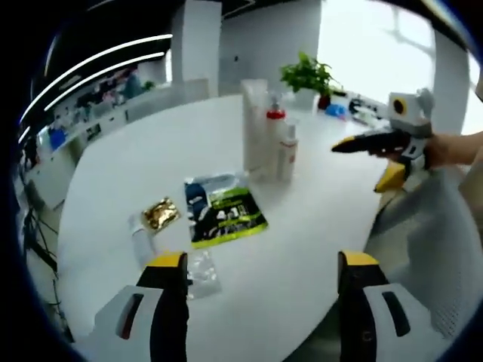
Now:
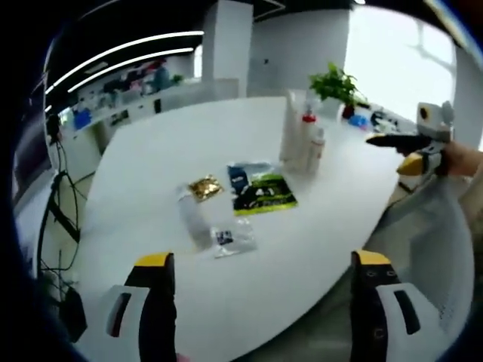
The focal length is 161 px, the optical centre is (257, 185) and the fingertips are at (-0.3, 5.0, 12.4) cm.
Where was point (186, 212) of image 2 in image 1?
[139, 250]
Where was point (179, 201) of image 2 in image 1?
[133, 236]
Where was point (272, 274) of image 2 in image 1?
[242, 320]
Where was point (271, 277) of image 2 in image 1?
[241, 323]
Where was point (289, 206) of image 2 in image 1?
[257, 229]
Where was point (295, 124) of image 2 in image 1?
[257, 122]
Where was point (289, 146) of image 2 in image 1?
[253, 153]
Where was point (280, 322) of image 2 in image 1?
out of view
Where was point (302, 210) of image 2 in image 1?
[273, 233]
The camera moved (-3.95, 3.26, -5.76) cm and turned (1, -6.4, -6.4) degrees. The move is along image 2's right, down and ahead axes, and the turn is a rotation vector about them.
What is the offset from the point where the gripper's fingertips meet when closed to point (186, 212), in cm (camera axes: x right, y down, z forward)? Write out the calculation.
Same point in image 1: (139, 250)
Lens distortion: too large to triangulate
Depth: about 22.9 cm
Right of the camera: about -11.0 cm
Down from the camera: about 4.2 cm
From the fingertips = (right, down, depth) - fingertips = (-11.0, 4.2, 22.9) - (-0.3, 5.0, 12.4) = (-10.7, -0.8, 10.5) cm
Between the fingers? no
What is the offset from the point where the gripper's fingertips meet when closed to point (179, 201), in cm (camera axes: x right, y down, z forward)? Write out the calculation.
Same point in image 1: (133, 236)
Lens distortion: too large to triangulate
Depth: about 24.7 cm
Right of the camera: about -13.0 cm
Down from the camera: about 2.7 cm
From the fingertips = (right, down, depth) - fingertips = (-13.0, 2.7, 24.7) - (-0.3, 5.0, 12.4) = (-12.7, -2.3, 12.3) cm
Between the fingers? no
